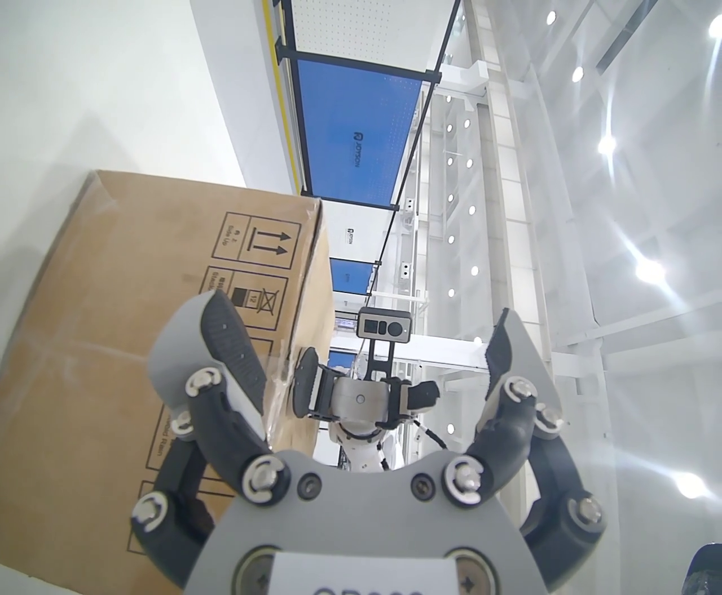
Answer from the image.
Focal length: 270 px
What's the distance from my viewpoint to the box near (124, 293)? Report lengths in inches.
Close to 5.8 in.
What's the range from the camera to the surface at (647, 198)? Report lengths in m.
It's 3.199 m away.
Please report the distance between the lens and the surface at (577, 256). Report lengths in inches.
It's 171.1 in away.
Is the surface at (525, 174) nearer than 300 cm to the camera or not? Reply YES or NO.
NO
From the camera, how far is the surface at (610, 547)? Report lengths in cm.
Depth: 307.5 cm.
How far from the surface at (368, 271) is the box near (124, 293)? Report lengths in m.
Estimated: 4.195 m.
